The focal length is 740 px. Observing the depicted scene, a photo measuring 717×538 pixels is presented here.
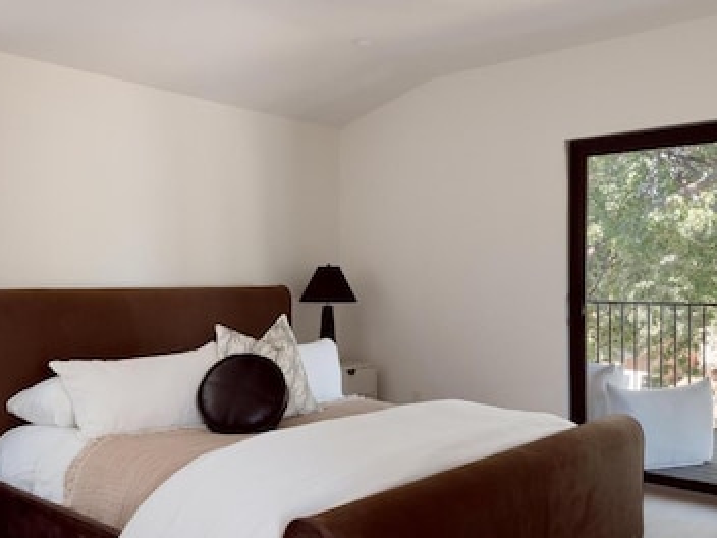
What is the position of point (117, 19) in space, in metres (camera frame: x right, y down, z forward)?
(-1.13, -1.16, 3.50)

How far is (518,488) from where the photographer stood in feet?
8.09

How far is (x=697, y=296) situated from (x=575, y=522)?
1903 mm

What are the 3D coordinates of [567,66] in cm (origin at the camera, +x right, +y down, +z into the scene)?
(123, -119, 449)

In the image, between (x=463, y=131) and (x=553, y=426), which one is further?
(x=463, y=131)

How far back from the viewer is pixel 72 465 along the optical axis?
9.53 feet

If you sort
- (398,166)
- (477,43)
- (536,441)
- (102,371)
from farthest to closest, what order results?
(398,166), (477,43), (102,371), (536,441)

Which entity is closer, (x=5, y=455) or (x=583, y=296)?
(x=5, y=455)

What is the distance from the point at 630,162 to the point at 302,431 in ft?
8.72

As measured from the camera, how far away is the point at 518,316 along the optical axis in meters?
4.63

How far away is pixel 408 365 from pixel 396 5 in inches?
96.8

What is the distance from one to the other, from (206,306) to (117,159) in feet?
3.16

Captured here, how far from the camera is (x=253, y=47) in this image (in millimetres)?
4068

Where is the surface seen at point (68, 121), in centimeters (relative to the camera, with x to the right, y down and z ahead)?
(-153, -77, 391)

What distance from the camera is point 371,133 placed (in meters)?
5.38

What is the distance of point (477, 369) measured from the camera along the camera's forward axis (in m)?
4.80

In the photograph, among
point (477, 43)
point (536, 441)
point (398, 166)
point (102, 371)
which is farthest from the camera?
point (398, 166)

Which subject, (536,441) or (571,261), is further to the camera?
(571,261)

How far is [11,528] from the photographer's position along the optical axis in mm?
3044

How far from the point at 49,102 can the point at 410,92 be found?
7.83 ft

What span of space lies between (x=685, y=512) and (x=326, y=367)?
2.00 m

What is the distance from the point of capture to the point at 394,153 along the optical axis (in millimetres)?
5259

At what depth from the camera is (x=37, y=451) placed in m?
3.12
